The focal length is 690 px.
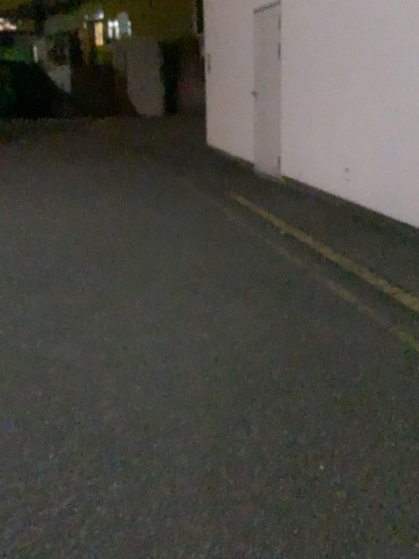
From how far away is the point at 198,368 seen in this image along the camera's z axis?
11.2 ft

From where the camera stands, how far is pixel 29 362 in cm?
346

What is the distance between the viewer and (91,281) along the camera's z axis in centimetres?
472

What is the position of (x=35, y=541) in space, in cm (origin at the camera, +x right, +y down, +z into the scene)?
(-54, 81, 215)

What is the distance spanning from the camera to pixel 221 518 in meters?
2.27

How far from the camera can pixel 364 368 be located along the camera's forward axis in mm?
3422

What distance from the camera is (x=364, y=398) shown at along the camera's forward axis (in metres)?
3.12

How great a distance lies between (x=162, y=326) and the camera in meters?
3.94

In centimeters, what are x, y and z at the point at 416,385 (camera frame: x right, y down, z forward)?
(95, 48, 326)

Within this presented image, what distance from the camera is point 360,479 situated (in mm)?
2508

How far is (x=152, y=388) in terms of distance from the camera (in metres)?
3.19

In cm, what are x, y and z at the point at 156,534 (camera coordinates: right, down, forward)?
(-17, 79, 219)
